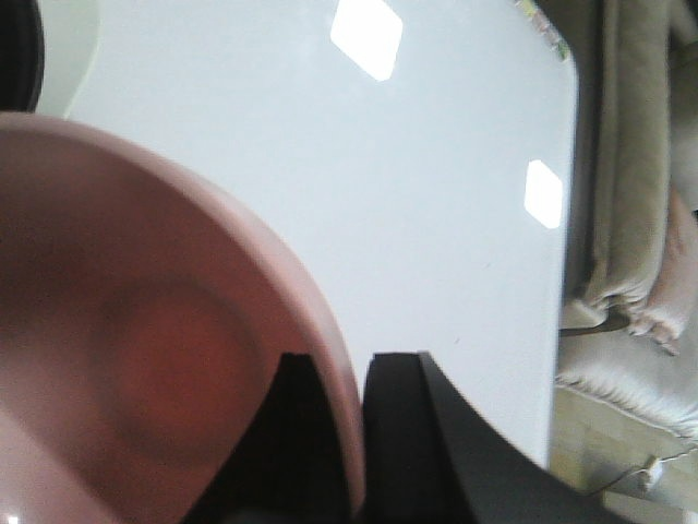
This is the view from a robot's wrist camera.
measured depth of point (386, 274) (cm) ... 41.9
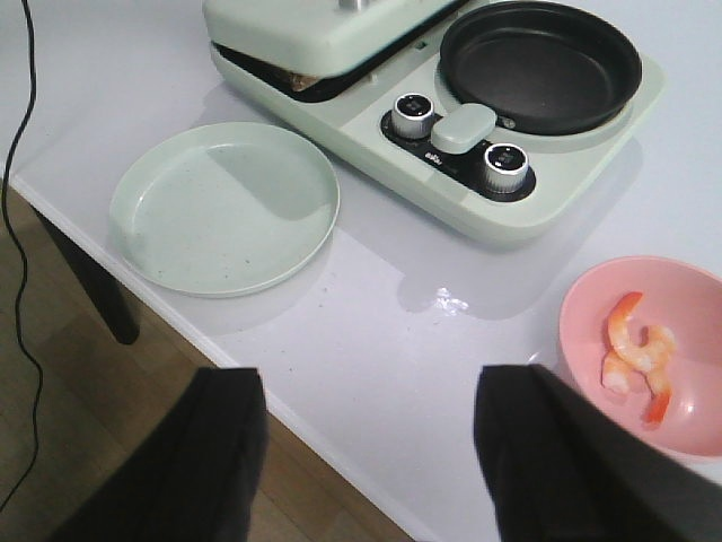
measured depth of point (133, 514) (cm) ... 7.9
